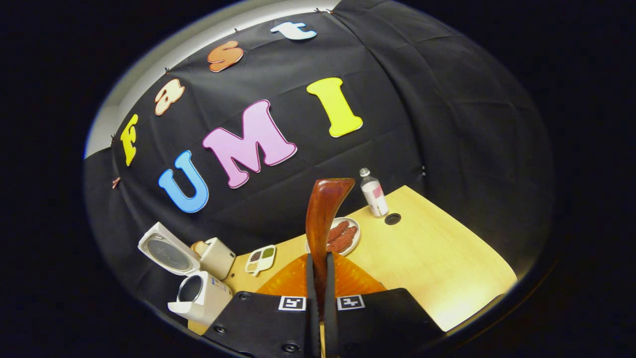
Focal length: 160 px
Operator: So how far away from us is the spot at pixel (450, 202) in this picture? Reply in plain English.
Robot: Looks like 59.6 centimetres.
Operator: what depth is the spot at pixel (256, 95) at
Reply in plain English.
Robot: It's about 53.9 centimetres away.
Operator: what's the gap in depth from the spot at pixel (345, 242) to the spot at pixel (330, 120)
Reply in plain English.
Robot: It's 16.2 centimetres farther away.
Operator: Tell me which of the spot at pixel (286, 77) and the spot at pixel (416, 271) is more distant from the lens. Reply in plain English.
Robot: I think the spot at pixel (286, 77).
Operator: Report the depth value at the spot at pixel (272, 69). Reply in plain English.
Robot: The camera is 51.1 centimetres from the spot at pixel (272, 69).
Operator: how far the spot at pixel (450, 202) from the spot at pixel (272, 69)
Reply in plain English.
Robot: ~112.8 centimetres
